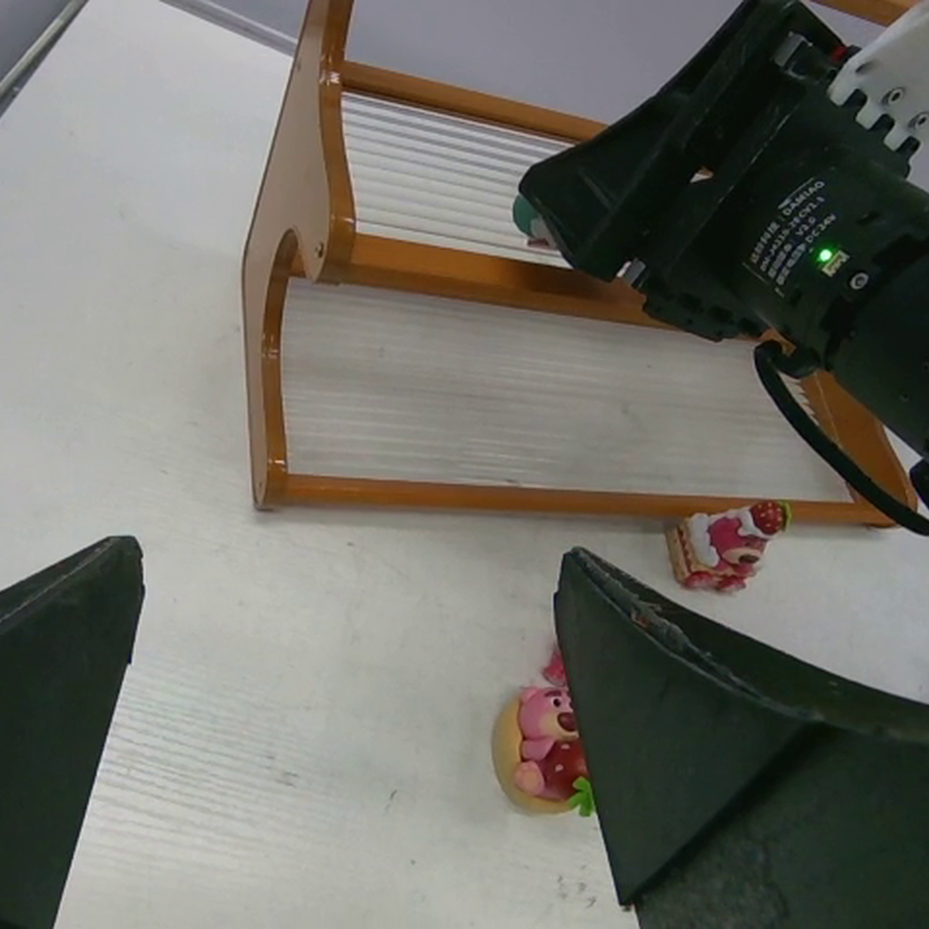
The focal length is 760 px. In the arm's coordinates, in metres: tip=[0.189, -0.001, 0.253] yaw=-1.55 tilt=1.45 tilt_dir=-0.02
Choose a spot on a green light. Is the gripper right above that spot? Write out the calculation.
Green light: pixel (825, 254)
Going straight down, the gripper lands at: (193, 776)
Gap right in the picture ~ 0.136 m
Gap up in the picture ~ 0.109 m
Picture right, in the arm's axes = (cos(yaw), sin(yaw)) = (cos(-1.55), sin(-1.55)) = (0.021, -1.000)
Picture up, in the arm's axes = (-sin(yaw), cos(yaw)) = (1.000, 0.021)
Move = gap right * picture right + gap up * picture up = 0.136 * (0.021, -1.000) + 0.109 * (1.000, 0.021) = (0.112, -0.134) m
Goal = tip + move = (0.189, -0.001) + (0.112, -0.134) = (0.301, -0.135) m
Length of the move = sqrt(0.112**2 + (-0.134)**2) = 0.175 m
Lined up (within 0.02 m)? 0.175 >= 0.02, so no
